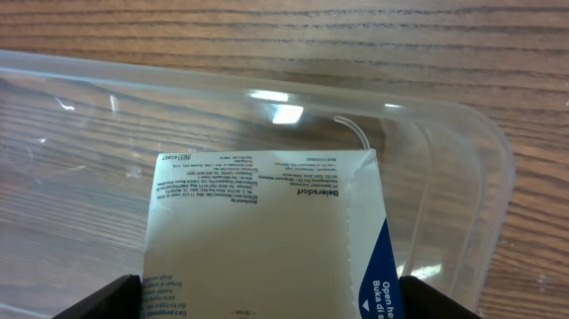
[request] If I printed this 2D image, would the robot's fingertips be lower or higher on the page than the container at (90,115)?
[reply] lower
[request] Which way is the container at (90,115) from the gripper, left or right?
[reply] left
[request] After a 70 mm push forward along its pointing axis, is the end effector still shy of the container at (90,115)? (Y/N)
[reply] Y
